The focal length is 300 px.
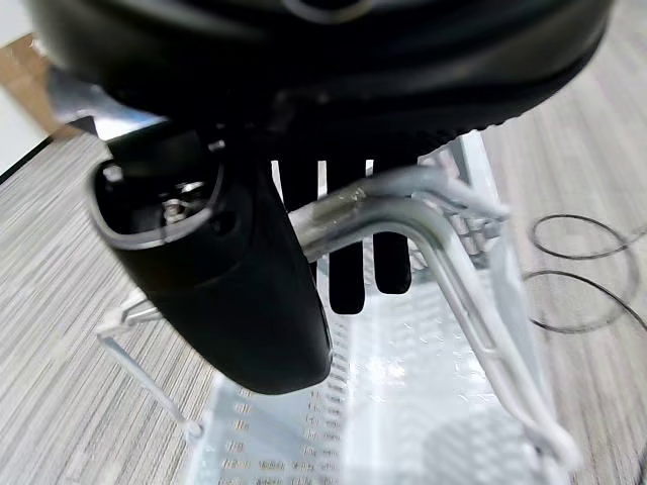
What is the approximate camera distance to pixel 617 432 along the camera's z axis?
462mm

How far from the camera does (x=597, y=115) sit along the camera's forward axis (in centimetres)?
90.3

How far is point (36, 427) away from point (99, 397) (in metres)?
0.21

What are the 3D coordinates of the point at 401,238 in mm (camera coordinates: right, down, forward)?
(27, -5, 105)

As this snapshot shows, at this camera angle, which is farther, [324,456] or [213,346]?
[324,456]

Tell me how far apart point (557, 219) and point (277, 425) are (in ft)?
2.63

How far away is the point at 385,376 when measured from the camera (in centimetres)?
33.6

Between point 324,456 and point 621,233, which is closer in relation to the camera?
point 324,456

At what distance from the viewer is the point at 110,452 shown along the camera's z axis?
719 mm

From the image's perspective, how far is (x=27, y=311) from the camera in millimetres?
1232

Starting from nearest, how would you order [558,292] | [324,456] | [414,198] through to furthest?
[414,198], [324,456], [558,292]

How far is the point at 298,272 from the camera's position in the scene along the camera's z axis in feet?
0.22

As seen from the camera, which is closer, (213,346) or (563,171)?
(213,346)

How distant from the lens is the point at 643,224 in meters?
0.66

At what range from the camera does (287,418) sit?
283mm

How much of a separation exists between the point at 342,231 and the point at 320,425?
0.28m

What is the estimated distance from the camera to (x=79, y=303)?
1147 millimetres

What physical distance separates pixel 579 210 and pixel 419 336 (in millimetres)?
647

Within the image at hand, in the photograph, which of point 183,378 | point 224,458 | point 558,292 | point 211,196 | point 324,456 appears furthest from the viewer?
point 183,378

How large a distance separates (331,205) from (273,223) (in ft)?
0.10

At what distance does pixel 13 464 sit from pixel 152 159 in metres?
1.22

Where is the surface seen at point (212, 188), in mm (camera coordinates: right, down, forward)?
(-20, -11, 55)

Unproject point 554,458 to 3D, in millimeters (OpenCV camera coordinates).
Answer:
(99, 88, 128)
